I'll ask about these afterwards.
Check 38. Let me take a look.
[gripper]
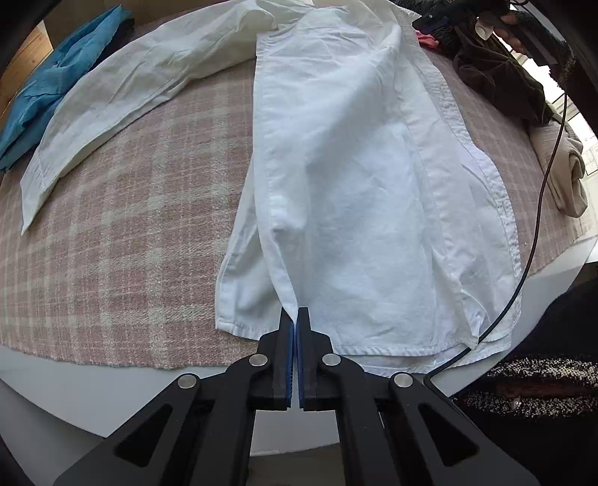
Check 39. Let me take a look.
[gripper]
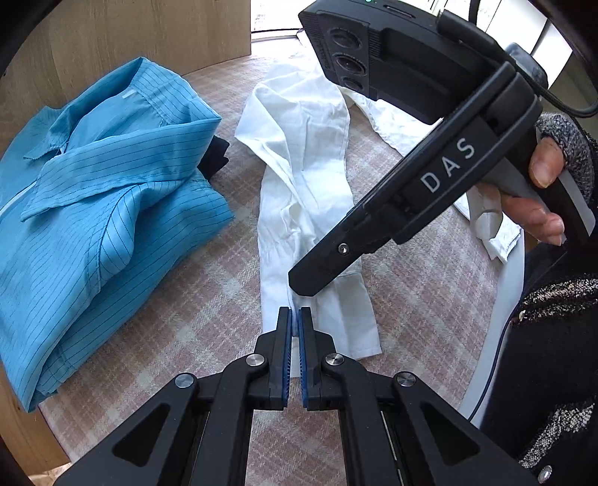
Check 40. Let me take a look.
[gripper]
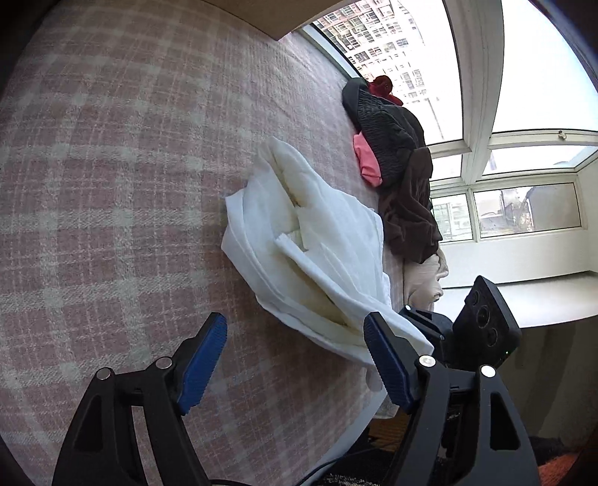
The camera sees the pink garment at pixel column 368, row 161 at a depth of 15 in.
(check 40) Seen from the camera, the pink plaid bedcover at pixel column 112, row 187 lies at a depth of 4 in.
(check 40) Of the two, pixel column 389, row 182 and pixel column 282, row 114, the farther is pixel column 389, row 182.
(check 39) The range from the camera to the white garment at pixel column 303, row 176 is 7 in.
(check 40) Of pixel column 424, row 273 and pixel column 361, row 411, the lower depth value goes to pixel column 361, row 411.
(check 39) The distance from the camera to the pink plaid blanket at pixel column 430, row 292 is 7 in.
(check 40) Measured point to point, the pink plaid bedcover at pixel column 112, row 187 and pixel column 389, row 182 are 17 in apart.
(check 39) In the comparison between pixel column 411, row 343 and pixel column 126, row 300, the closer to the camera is pixel column 126, row 300.
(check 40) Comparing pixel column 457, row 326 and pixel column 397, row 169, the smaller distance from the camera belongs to pixel column 457, row 326.
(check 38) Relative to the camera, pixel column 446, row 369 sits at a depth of 5 in.
